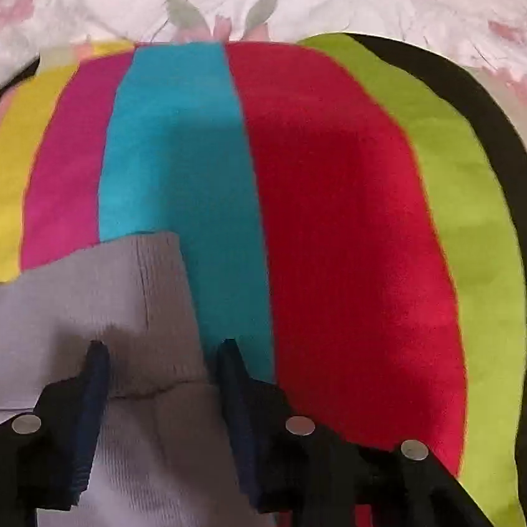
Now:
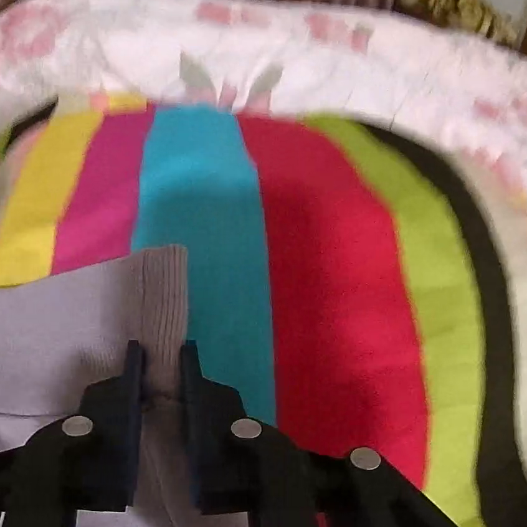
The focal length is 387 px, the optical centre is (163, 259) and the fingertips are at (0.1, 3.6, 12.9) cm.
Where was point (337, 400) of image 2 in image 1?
[356, 367]
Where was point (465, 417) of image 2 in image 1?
[507, 383]
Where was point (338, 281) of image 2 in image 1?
[352, 222]
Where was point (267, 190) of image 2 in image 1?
[260, 122]
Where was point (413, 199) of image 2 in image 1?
[432, 123]
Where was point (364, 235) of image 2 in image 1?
[379, 167]
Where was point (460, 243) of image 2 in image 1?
[489, 174]
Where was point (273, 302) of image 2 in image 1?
[274, 252]
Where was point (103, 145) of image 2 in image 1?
[77, 94]
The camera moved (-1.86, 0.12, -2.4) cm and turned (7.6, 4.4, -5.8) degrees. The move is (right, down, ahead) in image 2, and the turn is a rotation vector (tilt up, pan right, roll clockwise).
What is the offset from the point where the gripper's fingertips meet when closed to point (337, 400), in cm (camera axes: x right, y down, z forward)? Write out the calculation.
In image 1: (356, 367)
Lens distortion: too large to triangulate
Depth by eye ≈ 13.7 cm
Right of the camera ≈ 7.0 cm
Down from the camera ≈ 5.7 cm
Offset = (right, down, depth) − fingertips = (7.0, 5.7, 13.7) − (0.1, 3.6, 12.9) = (6.9, 2.1, 0.8) cm
Between the fingers? no
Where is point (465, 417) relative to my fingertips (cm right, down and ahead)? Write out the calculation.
In image 1: (507, 383)
Lens distortion: too large to triangulate
Depth by eye ≈ 12.6 cm
Right of the camera ≈ 14.0 cm
Down from the camera ≈ 7.3 cm
Offset = (right, down, depth) − fingertips = (14.0, 7.3, 12.6) − (0.1, 3.6, 12.9) = (13.9, 3.7, -0.3) cm
Between the fingers? no
